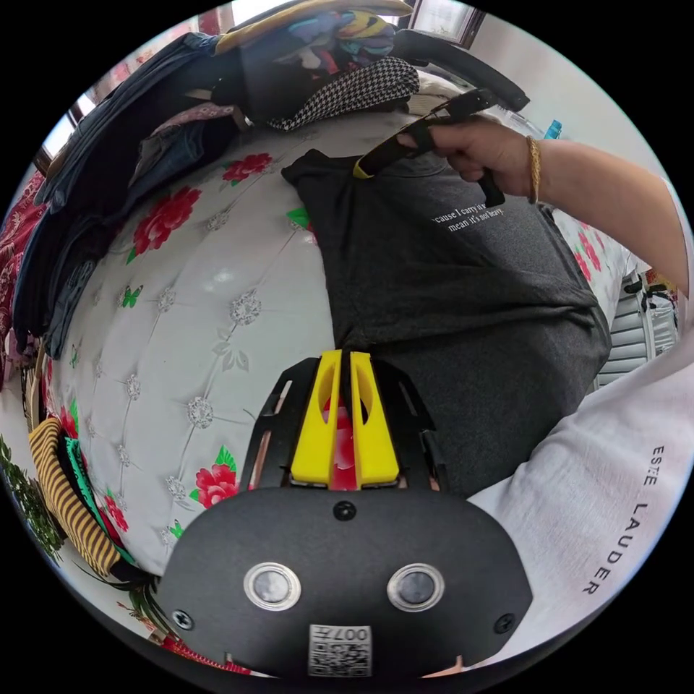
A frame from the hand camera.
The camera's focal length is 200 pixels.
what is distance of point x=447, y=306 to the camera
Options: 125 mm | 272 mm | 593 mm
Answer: 272 mm
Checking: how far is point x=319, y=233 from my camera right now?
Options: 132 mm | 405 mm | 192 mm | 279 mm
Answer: 279 mm
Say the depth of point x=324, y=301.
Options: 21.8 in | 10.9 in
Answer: 10.9 in
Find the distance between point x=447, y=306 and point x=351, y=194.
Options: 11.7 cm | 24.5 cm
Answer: 24.5 cm
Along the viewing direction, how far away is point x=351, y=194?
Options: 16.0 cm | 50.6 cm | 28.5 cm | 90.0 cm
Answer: 28.5 cm
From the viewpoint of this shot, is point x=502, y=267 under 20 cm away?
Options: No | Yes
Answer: No
